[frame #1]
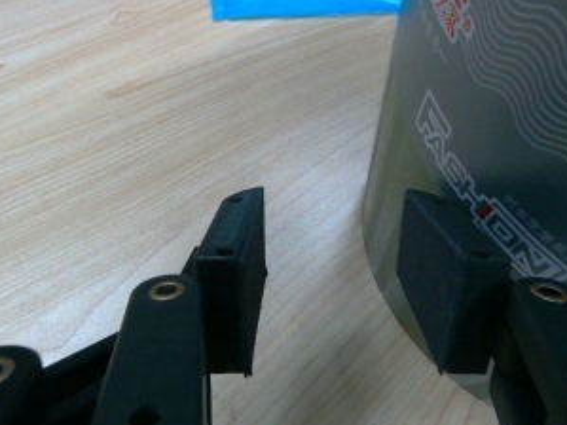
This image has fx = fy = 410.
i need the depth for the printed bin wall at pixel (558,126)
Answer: About 68 mm.
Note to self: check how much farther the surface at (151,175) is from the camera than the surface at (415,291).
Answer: About 97 mm.
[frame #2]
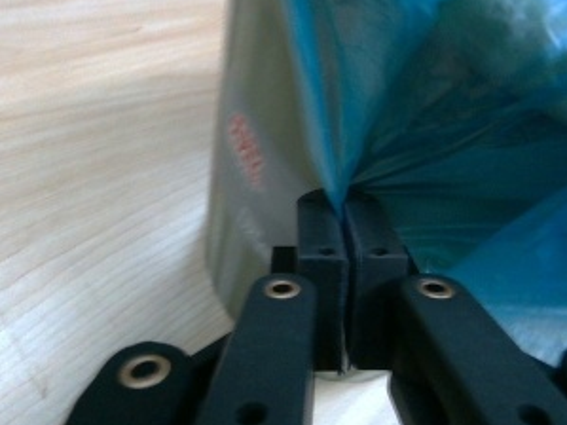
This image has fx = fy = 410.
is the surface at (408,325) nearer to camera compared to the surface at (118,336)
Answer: Yes.
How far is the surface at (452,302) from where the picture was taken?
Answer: About 68 mm.
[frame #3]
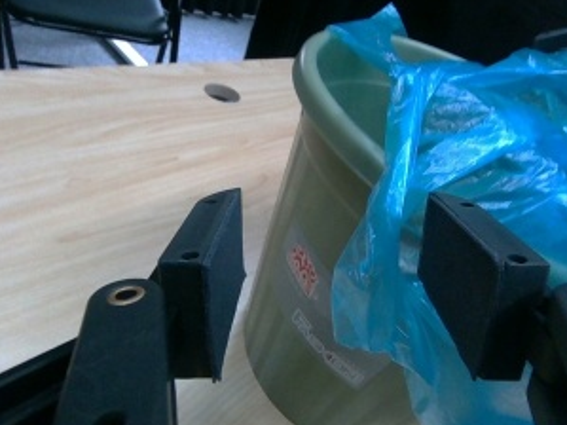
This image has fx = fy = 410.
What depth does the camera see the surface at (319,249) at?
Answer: About 194 mm.
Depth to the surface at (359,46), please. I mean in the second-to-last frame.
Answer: About 85 mm.
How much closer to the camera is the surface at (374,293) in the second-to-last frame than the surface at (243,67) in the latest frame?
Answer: 569 mm.
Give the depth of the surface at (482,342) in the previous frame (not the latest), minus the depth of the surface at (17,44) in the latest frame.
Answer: -1543 mm.
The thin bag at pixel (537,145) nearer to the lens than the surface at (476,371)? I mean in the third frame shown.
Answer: No.
